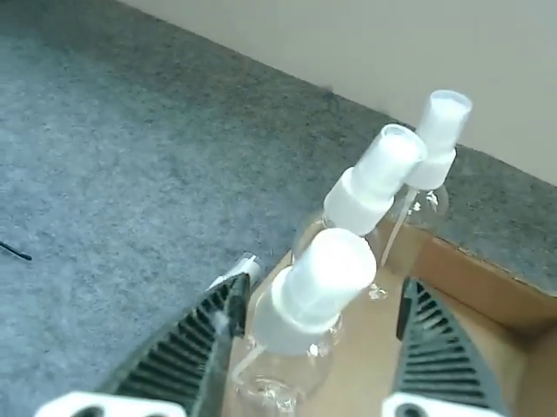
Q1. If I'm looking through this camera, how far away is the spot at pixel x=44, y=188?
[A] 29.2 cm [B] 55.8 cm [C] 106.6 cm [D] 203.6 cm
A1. A

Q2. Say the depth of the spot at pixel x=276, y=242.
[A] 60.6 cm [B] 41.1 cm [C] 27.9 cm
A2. C

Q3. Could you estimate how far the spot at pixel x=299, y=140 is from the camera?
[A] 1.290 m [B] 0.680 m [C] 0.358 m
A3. C

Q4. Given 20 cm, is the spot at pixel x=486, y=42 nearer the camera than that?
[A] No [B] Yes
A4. A

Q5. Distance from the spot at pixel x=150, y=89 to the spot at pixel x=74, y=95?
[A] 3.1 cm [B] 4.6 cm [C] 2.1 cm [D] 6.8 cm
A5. D

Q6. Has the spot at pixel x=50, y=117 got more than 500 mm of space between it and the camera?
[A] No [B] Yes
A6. A

